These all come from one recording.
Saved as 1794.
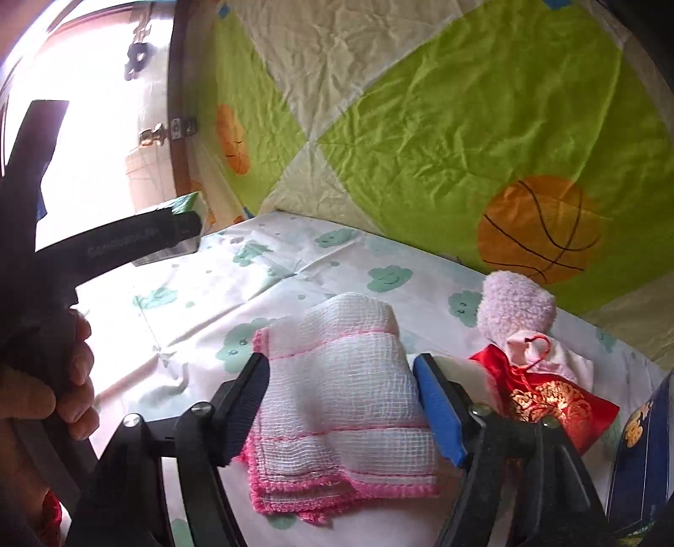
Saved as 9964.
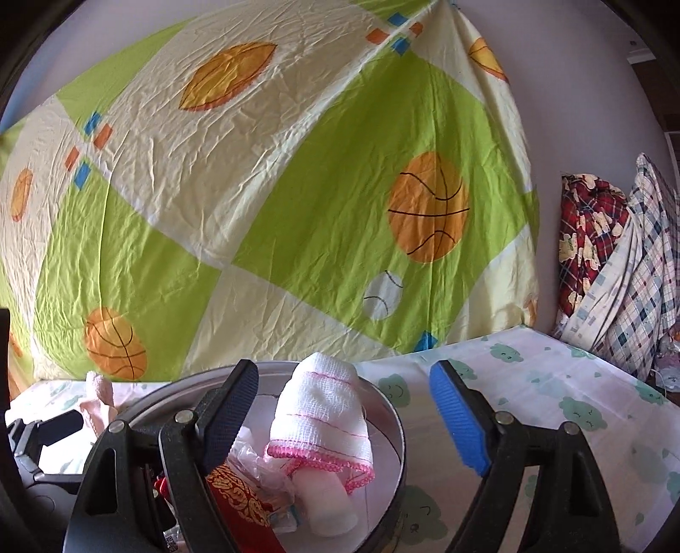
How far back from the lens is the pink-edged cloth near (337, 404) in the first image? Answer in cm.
11.2 cm
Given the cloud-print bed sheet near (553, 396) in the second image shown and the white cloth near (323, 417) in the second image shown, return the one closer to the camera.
The white cloth
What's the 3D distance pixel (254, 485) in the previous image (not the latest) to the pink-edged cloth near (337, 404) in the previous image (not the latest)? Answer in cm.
7.4 cm
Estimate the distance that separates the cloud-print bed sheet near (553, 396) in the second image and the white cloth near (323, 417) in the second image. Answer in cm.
26.4 cm
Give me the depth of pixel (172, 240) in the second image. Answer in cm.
29.3 cm
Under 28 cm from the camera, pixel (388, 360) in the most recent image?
No
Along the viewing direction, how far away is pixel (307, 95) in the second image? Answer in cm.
28.5 cm
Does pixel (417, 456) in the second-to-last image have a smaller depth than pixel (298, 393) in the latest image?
Yes
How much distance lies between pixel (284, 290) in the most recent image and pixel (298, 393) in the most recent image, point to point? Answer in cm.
19.3 cm
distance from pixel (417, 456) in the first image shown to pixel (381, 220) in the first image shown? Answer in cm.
30.7 cm
